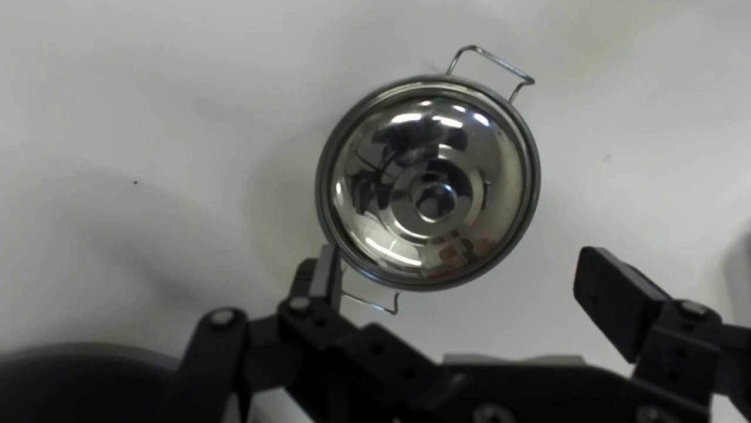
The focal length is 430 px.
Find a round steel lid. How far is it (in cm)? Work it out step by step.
Pixel: (429, 177)
Endpoints: (364, 98), (492, 266)
Apparent span = sqrt((492 - 364)^2 + (266 - 98)^2) = 211 px
Actual span: about 9.4 cm
Depth = focal length * actual span / apparent span = 430 * 9.4 / 211 = 19.2 cm
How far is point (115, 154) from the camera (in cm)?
21.8
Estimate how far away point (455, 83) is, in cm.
17.6
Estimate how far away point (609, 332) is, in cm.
13.9
